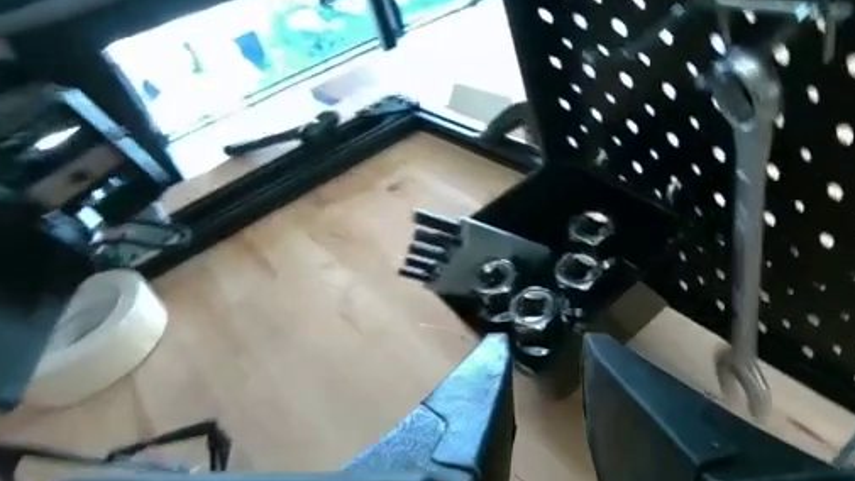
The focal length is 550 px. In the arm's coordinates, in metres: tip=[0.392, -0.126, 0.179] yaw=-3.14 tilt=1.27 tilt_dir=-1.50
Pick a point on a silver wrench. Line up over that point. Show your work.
Silver wrench: pixel (742, 82)
Spot straight below the gripper: below the picture
Offset right in the picture ≈ 0.079 m
Offset up in the picture ≈ 0.125 m
Picture right, in the arm's axes = (cos(yaw), sin(yaw)) = (cos(-3.14), sin(-3.14)) = (-1.000, -0.002)
Picture up, in the arm's axes = (-sin(yaw), cos(yaw)) = (0.002, -1.000)
Move = offset right × picture right + offset up × picture up = 0.079 × (-1.000, -0.002) + 0.125 × (0.002, -1.000) = (-0.079, -0.125) m
Target = tip + move = (0.392, -0.126) + (-0.079, -0.125) = (0.313, -0.251) m
Distance to move = √((-0.079)² + (-0.125)²) = 0.148 m
Lined up to begin with (within 0.02 m)? 0.148 ≥ 0.02, so no
